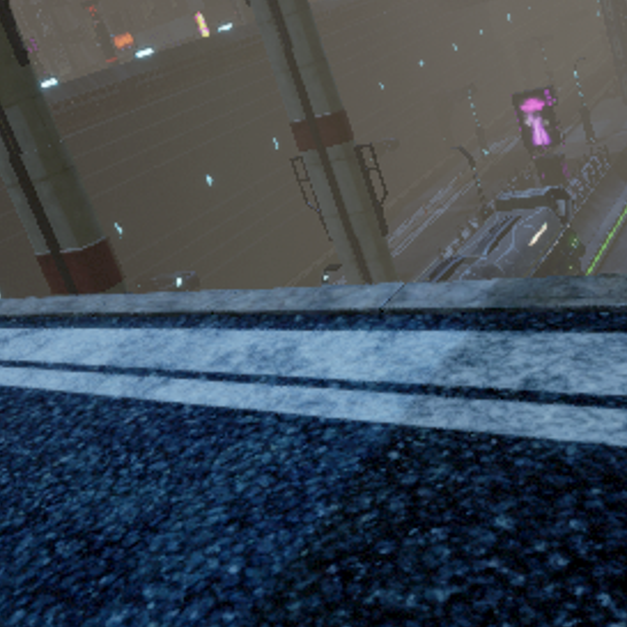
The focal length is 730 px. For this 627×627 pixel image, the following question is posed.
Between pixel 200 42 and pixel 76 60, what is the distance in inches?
1064

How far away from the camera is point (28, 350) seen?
513cm

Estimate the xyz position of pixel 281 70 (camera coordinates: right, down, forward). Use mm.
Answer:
(-1100, -8438, 24229)

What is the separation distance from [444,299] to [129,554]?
1.75 meters

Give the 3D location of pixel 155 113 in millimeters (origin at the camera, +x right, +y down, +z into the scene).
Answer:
(-7534, -9679, 34270)

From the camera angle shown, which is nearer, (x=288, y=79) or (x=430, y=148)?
(x=288, y=79)

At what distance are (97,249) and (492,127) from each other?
4829 centimetres

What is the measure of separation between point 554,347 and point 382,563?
1162 mm

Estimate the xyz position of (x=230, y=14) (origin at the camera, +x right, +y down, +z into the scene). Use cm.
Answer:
(-632, -2289, 5319)

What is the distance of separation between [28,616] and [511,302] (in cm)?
217

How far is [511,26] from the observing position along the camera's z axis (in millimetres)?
65422

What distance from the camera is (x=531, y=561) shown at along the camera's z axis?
2.05m

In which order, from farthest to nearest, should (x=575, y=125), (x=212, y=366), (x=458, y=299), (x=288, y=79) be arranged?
(x=575, y=125)
(x=288, y=79)
(x=212, y=366)
(x=458, y=299)

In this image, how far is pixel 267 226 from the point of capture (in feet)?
132

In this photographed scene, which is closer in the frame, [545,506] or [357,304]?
[545,506]

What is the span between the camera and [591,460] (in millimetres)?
2290

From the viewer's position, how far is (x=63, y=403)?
13.5 feet

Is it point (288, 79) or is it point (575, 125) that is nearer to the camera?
point (288, 79)

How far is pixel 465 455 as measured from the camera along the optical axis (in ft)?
8.28

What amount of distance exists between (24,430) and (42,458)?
425mm

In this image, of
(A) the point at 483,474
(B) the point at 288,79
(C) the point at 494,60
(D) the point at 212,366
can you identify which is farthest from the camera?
(C) the point at 494,60

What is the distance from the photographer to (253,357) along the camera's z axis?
3.79m

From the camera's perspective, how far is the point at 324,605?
7.17 ft
